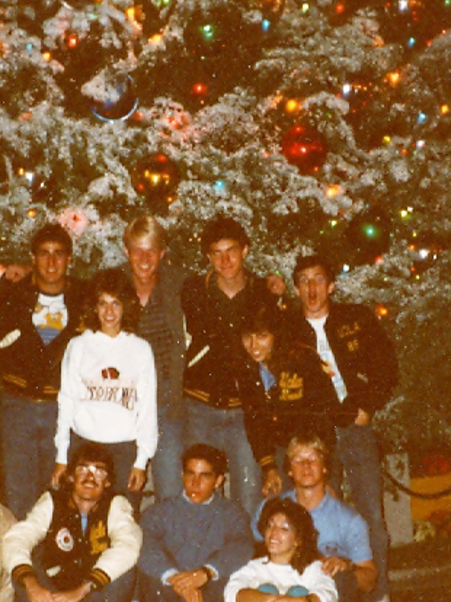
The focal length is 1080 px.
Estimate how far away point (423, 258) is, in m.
8.570
